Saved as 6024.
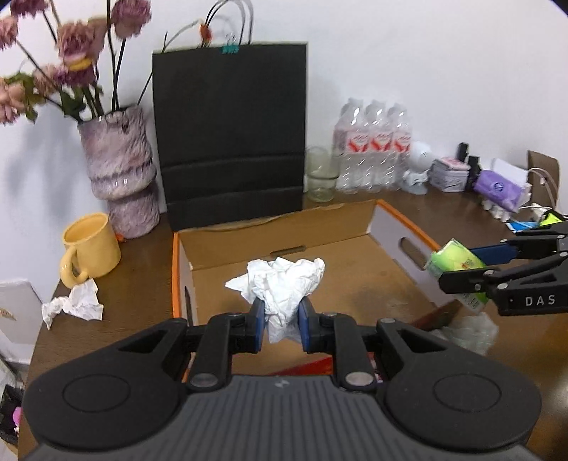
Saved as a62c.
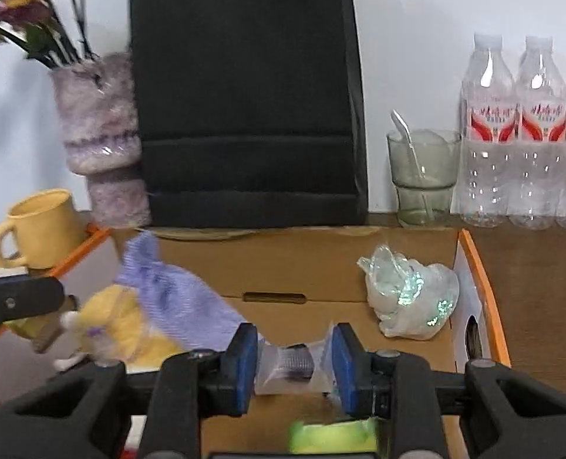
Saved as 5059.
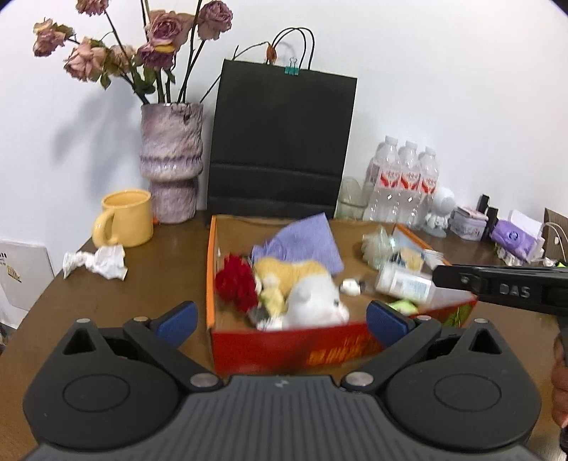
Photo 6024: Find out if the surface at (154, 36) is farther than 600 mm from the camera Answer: No.
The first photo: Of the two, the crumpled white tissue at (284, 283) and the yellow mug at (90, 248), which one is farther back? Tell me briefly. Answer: Probably the yellow mug.
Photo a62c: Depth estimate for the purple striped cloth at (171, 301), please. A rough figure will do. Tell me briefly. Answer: Around 267 mm.
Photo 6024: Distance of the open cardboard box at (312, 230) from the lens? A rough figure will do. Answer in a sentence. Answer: It's 422 mm away.
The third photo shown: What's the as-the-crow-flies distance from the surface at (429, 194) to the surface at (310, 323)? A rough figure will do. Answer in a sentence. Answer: It's about 557 mm.
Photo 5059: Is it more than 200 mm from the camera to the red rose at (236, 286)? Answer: Yes.
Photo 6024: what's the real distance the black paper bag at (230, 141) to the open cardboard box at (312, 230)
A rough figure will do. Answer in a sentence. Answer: I'd say 201 mm.
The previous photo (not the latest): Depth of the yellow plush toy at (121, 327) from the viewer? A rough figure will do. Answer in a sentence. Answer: The camera is 265 mm from the yellow plush toy at (121, 327).
